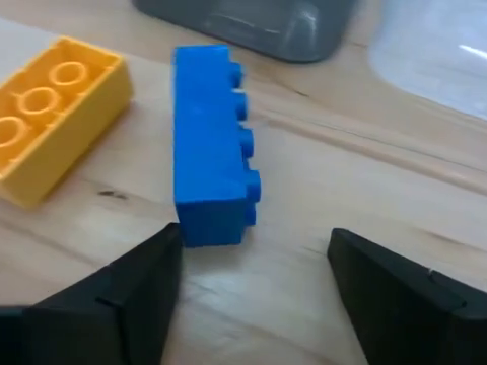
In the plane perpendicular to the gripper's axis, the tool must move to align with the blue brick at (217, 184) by 13 millimeters left and 28 millimeters up.
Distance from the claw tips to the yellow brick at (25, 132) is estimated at 77 millimeters.
